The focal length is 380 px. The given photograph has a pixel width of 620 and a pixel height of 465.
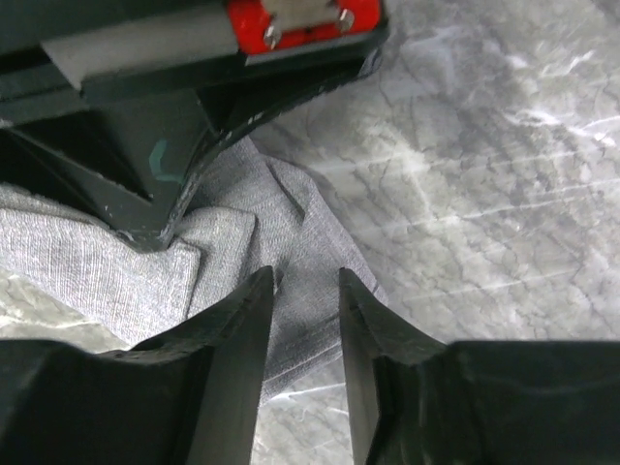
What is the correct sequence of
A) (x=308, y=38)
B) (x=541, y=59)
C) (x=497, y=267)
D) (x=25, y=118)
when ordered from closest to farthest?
(x=308, y=38) → (x=25, y=118) → (x=541, y=59) → (x=497, y=267)

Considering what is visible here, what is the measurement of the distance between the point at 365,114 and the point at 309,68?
3.18 inches

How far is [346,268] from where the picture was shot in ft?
0.481

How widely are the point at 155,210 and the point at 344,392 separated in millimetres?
124

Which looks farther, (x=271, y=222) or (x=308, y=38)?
(x=271, y=222)

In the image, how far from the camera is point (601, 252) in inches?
6.38

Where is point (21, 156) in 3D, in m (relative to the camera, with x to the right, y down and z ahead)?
(-0.079, -0.020, 0.100)

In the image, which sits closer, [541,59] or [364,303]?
[364,303]

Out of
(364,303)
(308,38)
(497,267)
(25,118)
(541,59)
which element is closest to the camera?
(308,38)

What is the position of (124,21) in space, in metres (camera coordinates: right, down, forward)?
(-0.026, -0.028, 0.050)

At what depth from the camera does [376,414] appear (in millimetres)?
63

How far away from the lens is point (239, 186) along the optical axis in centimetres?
14.9

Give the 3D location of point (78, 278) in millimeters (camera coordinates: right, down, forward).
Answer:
(-97, 20, 153)

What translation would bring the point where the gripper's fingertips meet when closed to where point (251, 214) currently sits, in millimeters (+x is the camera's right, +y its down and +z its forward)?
(-21, -25, 1)

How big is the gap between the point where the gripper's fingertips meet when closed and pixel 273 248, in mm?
17

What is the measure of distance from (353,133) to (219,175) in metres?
0.055

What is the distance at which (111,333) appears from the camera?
0.179 metres

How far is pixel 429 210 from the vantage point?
0.520ft

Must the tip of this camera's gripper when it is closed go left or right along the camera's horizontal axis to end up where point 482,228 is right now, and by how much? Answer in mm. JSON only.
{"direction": "right", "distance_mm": 75}

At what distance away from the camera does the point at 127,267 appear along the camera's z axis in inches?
5.99

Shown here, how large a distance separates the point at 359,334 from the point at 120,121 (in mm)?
79

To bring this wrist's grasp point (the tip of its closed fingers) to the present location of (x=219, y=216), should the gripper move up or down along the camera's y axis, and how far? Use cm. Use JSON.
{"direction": "up", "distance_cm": 2.4}

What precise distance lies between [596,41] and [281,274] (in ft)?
0.485

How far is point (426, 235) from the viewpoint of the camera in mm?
162

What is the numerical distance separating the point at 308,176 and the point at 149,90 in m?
0.092

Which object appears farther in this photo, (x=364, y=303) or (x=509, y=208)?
(x=509, y=208)

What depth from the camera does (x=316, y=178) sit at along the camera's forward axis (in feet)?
0.512
